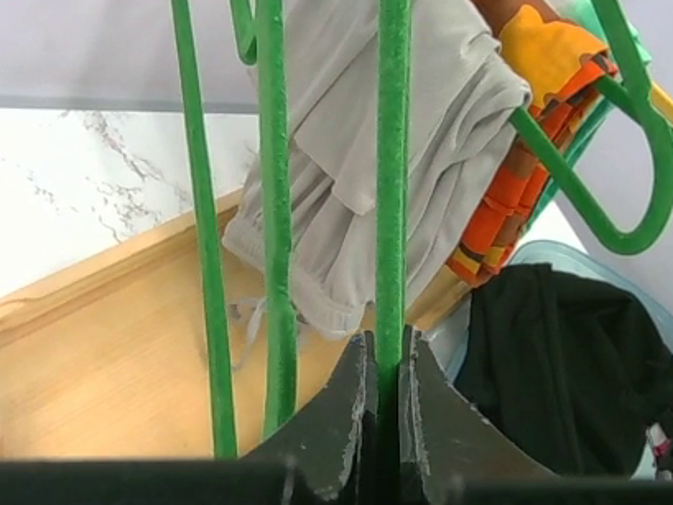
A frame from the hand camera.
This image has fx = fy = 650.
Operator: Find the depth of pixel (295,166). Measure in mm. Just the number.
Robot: 492
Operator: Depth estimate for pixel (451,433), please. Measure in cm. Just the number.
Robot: 8.7
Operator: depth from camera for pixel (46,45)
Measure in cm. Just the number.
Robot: 70.1
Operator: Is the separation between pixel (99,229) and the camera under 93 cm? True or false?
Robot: True
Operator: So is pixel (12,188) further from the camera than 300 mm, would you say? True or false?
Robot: True
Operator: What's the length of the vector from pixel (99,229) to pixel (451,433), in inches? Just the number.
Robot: 24.4
